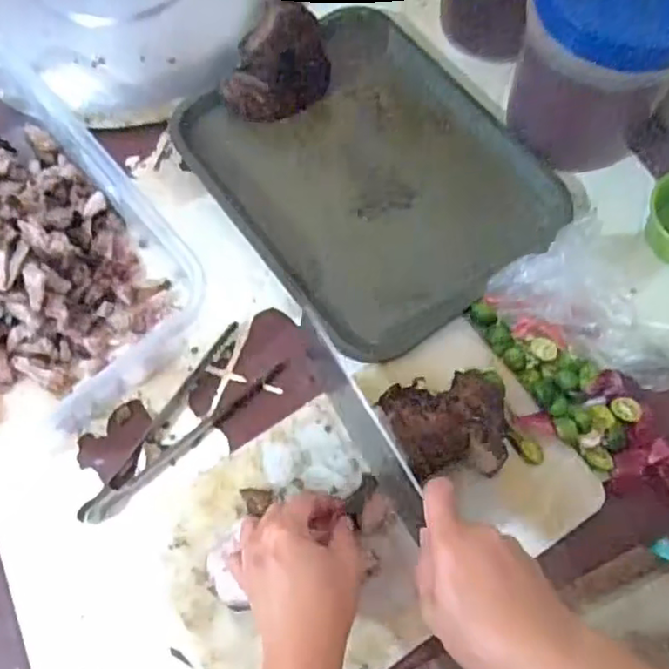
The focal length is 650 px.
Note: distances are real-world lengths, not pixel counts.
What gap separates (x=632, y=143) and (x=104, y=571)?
0.59m

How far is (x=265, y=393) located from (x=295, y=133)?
0.863 feet

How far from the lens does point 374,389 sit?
536 millimetres

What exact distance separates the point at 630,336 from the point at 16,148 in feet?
1.99

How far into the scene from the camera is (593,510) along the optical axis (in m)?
0.50

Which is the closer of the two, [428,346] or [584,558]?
[584,558]

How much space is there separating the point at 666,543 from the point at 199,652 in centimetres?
41.2

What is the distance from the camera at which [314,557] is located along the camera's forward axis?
408 mm

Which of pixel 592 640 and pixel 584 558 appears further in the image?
pixel 584 558

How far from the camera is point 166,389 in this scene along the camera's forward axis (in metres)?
0.56

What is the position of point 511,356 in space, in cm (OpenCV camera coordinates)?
(14.8, 1.9, 54.9)

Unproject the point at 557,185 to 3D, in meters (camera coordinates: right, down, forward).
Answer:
(0.206, -0.138, 0.605)

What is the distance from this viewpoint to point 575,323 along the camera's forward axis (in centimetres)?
52.7

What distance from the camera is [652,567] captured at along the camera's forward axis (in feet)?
2.00

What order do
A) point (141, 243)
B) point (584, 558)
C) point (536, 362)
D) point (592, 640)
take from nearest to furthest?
point (592, 640) < point (584, 558) < point (536, 362) < point (141, 243)

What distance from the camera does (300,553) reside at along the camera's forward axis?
408 mm

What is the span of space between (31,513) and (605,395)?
471mm

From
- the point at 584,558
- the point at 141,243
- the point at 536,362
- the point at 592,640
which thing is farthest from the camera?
the point at 141,243

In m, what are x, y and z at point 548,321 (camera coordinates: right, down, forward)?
(0.175, -0.010, 0.537)

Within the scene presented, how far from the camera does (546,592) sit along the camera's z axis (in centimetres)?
36.4

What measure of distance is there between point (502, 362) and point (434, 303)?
0.256 ft

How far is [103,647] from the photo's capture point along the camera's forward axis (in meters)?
0.49

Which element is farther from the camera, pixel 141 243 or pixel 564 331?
pixel 141 243
